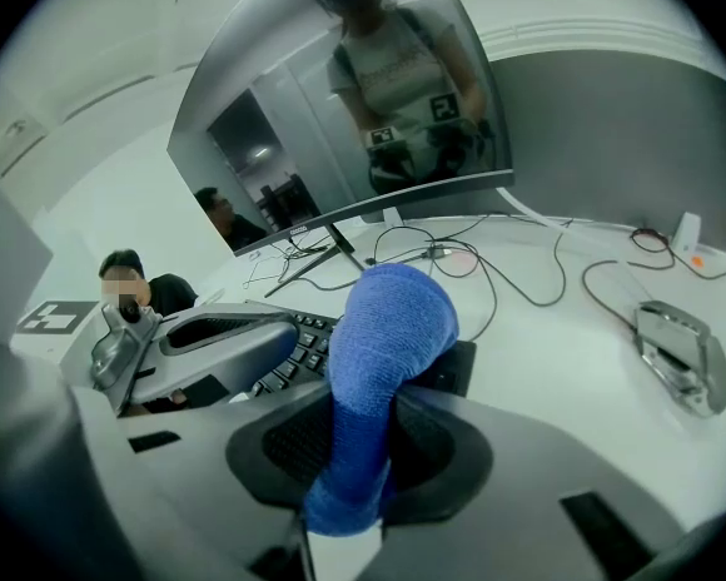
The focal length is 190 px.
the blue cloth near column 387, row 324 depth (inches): 3.3
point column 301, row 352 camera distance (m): 0.188
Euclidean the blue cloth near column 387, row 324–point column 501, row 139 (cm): 20.3
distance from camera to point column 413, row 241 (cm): 33.6
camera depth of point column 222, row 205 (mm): 356
